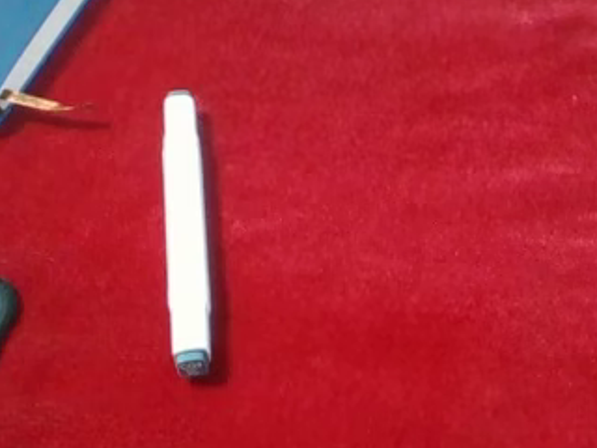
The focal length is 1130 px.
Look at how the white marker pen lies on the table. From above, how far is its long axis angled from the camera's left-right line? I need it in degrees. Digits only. 84
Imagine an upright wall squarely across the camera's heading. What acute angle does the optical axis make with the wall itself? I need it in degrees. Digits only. 42
